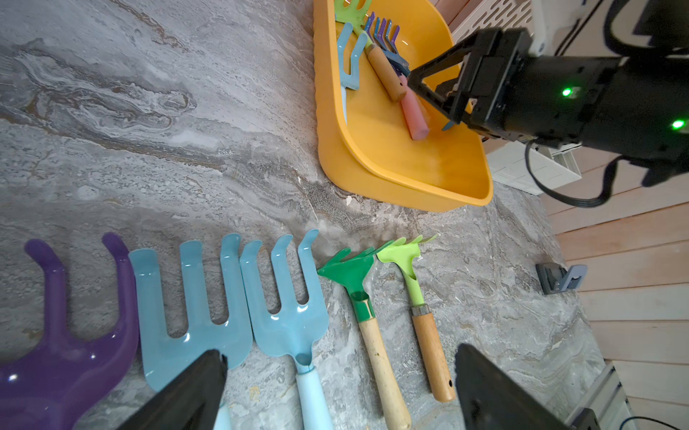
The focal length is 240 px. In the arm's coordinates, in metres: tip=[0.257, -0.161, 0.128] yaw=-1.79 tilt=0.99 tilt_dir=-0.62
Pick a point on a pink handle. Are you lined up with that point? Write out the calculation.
Pink handle: at (417, 126)
Spot straight below the gripper: (265, 345)
Error right in the picture ~ 0.184 m
Error up in the picture ~ 0.265 m
Picture right, in the arm's axes = (cos(yaw), sin(yaw)) = (cos(-1.79), sin(-1.79)) = (-0.217, -0.976)
Picture up, in the arm's axes = (-sin(yaw), cos(yaw)) = (0.976, -0.217)
Move = error right * picture right + error up * picture up = 0.184 * (-0.217, -0.976) + 0.265 * (0.976, -0.217) = (0.219, -0.237) m
New position = tip + move = (0.257, -0.161) + (0.219, -0.237) = (0.476, -0.398) m
Distance to move = sqrt(0.219**2 + (-0.237)**2) = 0.323 m
Lined up (within 0.02 m)? 0.323 >= 0.02, so no
